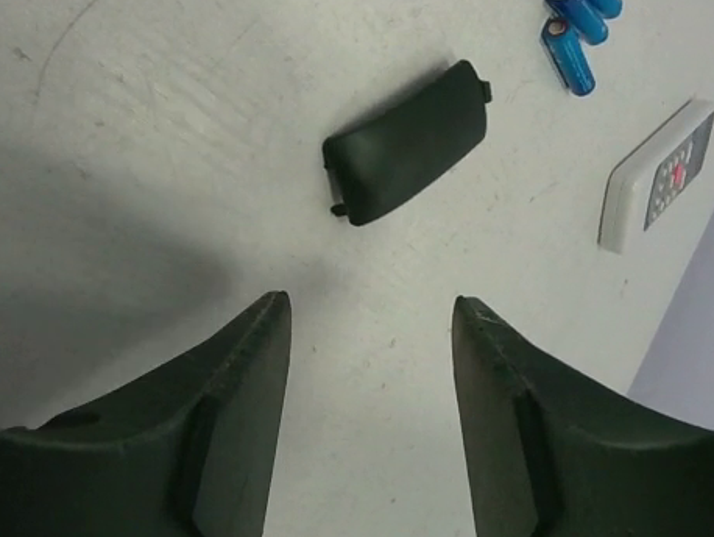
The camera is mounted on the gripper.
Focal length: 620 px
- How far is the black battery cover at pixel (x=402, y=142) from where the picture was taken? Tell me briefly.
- Looks like 163 mm.
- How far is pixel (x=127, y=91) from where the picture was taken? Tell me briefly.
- Looks like 114 mm.
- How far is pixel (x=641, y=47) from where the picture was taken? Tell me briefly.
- Looks like 296 mm.
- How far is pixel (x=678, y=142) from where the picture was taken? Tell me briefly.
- Looks like 349 mm.
